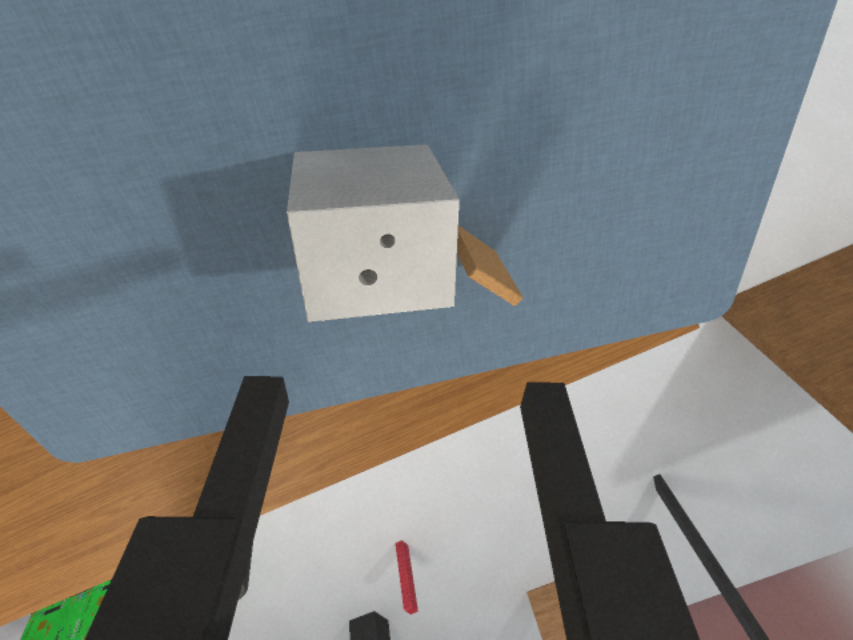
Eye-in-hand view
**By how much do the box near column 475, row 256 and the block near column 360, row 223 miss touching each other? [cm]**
1.2

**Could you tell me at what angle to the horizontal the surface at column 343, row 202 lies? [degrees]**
89

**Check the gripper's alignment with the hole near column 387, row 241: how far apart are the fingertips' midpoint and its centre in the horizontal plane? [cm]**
0.9

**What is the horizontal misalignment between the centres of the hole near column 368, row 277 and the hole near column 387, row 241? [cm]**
2.0

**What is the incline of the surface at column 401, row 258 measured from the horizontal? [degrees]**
0

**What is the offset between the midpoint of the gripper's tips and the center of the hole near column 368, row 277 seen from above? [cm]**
1.1

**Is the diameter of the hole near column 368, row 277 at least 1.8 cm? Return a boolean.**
False

